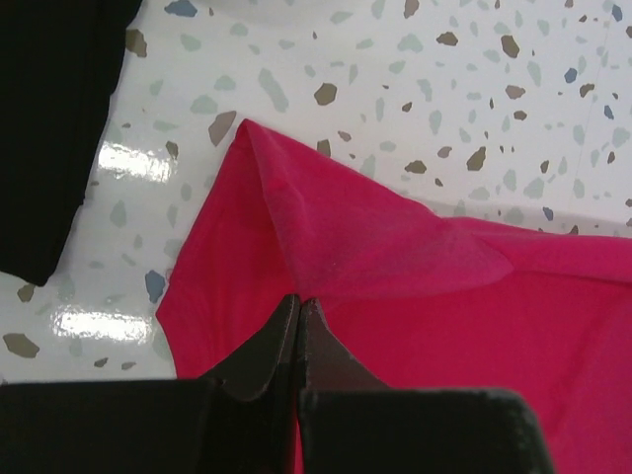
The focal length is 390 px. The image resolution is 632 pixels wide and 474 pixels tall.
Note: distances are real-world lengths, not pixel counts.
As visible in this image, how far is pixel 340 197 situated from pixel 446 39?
0.540ft

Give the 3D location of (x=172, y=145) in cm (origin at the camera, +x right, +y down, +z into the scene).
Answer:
(-10.0, -6.3, 25.5)

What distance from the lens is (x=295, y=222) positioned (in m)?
0.242

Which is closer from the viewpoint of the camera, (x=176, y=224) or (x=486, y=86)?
(x=176, y=224)

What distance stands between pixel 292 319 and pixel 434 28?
28.8cm

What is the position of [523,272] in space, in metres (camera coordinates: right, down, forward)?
(0.169, 0.027, 0.320)

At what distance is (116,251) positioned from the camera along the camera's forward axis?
24.9cm

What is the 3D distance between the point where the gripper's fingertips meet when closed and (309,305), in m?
0.020

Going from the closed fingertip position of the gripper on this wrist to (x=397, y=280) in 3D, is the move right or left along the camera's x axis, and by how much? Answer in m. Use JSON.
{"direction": "right", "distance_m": 0.060}

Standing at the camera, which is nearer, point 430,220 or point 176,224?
point 176,224

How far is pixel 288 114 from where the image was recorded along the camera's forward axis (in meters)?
0.276

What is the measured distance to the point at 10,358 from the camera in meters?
0.236

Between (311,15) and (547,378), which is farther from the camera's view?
(547,378)

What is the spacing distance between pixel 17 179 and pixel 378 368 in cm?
26.7

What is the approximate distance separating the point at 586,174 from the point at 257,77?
314 millimetres

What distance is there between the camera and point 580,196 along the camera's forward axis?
1.181ft

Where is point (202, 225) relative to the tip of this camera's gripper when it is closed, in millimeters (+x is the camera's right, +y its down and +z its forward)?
(-73, -34, 112)

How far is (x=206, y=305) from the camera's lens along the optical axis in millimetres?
261

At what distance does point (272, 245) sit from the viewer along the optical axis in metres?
0.267

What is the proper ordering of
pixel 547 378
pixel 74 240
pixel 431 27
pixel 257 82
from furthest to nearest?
1. pixel 547 378
2. pixel 431 27
3. pixel 257 82
4. pixel 74 240

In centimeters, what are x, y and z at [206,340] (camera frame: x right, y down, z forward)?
(-7.9, 6.8, 26.2)

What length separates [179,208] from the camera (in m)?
0.258

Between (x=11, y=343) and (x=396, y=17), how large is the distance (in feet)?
1.143

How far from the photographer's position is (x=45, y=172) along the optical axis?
0.217m

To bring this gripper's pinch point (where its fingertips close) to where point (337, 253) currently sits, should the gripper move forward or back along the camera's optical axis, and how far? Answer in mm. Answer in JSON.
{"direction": "forward", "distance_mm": 99}

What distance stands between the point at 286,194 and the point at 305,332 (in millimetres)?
151

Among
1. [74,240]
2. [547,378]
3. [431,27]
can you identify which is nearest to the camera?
[74,240]
